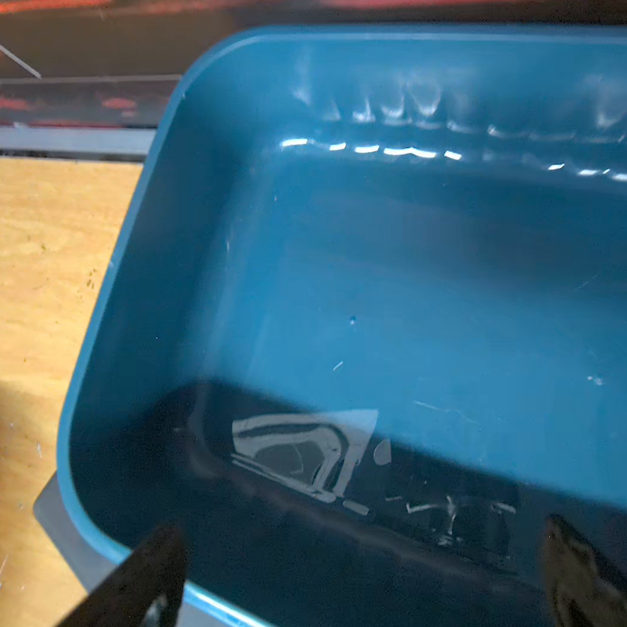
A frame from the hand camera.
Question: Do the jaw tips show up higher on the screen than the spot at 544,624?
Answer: yes

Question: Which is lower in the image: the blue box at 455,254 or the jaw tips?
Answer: the jaw tips

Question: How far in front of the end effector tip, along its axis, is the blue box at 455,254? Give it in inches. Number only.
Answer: 6.2

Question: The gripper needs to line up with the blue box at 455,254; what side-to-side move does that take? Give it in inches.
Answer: right by 2.1

